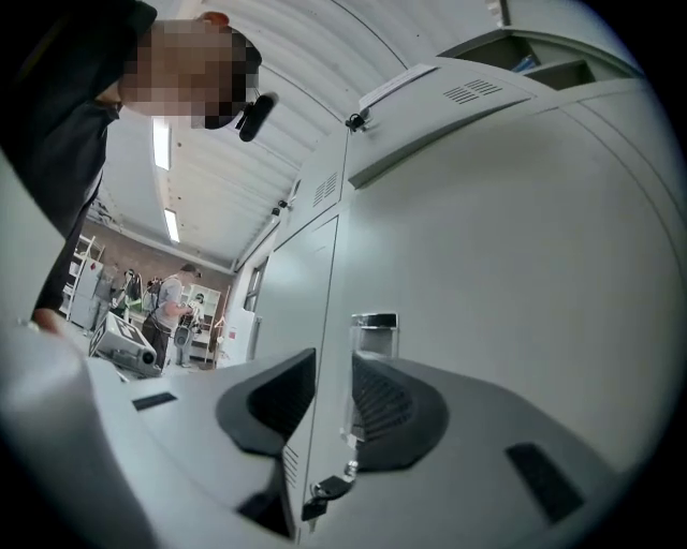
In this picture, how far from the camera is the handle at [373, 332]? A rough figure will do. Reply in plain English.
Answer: 142 mm from the camera.
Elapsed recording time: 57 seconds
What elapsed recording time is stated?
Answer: 57 seconds
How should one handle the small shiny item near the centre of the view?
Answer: Grip it gently and steadily
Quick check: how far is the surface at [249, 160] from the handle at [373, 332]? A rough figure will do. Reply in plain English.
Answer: approx 2308 mm
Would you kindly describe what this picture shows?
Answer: A wide-angle view shows a gripper with dark ridged pads in front of tall grey cabinets, with a person leaning in at the upper left and other people in the room behind.
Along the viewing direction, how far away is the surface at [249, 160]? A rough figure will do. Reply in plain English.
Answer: I'd estimate 1577 mm.
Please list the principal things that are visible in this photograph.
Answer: Gripper jaws, grey cabinets, people, ceiling lights
